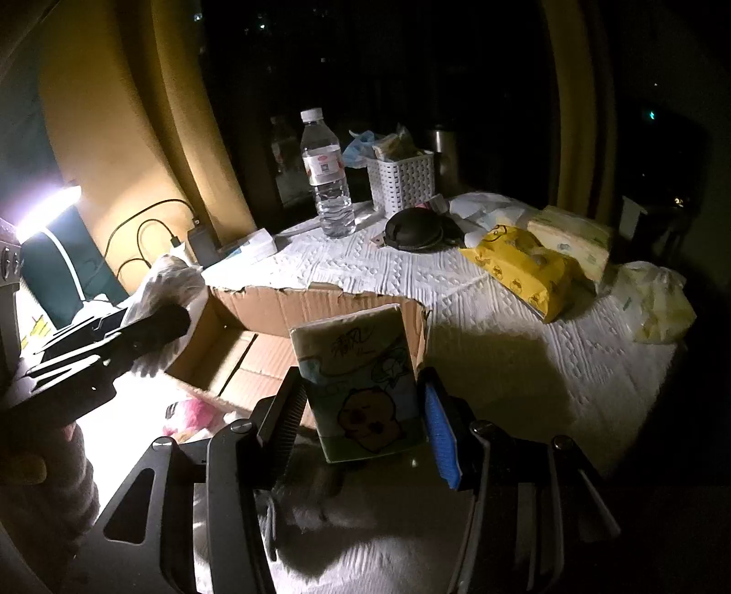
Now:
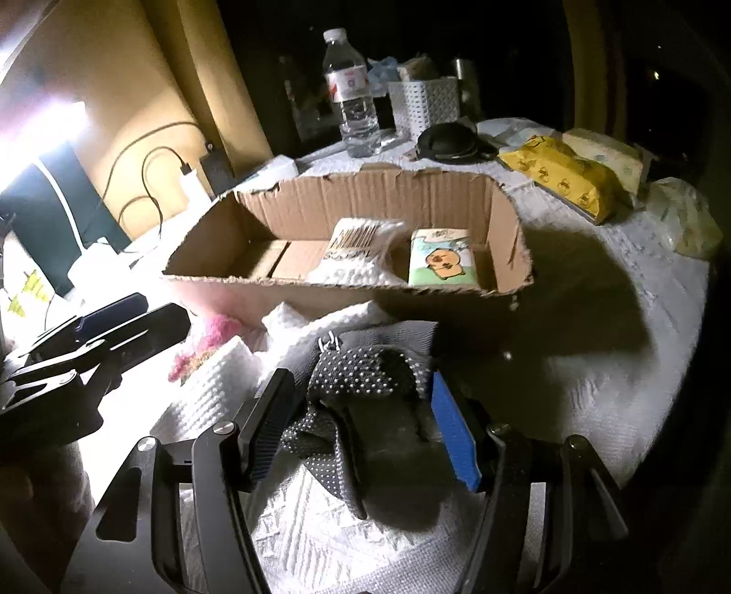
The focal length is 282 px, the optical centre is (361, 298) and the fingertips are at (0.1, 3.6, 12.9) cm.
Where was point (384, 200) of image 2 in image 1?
[329, 313]
